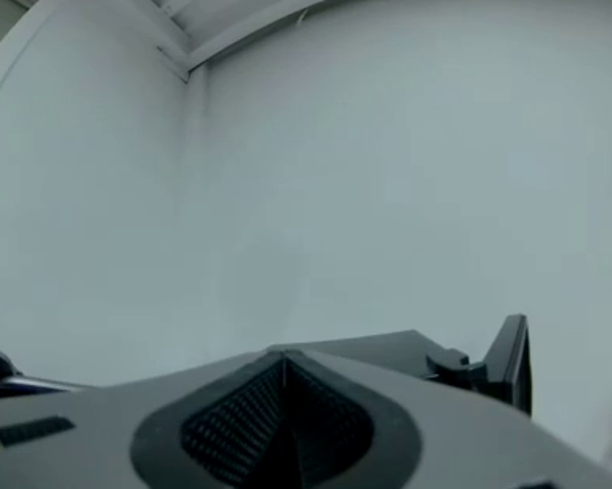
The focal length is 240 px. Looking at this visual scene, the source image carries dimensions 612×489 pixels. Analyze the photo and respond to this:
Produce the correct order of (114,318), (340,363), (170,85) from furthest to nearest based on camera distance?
(170,85)
(114,318)
(340,363)

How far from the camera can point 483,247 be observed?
0.717 metres

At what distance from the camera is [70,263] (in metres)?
0.596

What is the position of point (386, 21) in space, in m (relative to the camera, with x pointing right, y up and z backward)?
(0.466, 1.204, -0.960)

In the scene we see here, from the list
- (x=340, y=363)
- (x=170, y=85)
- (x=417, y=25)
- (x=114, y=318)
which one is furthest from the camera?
(x=170, y=85)

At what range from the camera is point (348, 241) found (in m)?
0.862

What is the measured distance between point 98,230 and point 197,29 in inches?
58.85

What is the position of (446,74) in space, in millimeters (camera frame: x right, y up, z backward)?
(631, 730, -823)

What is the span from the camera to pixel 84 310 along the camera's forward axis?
616mm

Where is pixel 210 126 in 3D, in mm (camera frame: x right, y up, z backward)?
(-535, 662, -1174)

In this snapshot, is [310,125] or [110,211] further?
[310,125]

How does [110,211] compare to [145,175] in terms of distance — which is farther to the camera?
[145,175]

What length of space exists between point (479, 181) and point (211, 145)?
4.054 ft

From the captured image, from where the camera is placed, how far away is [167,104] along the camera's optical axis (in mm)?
1108

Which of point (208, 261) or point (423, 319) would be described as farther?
point (208, 261)

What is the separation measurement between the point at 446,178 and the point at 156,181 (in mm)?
1259

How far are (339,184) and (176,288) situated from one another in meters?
0.870

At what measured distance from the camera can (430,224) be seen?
0.784 m

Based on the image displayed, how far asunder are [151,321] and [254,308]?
0.446 metres

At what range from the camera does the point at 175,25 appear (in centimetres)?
105.4

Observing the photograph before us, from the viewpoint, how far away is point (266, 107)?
108.1cm

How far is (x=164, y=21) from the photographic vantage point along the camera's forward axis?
0.959 metres

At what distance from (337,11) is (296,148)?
103.1 centimetres
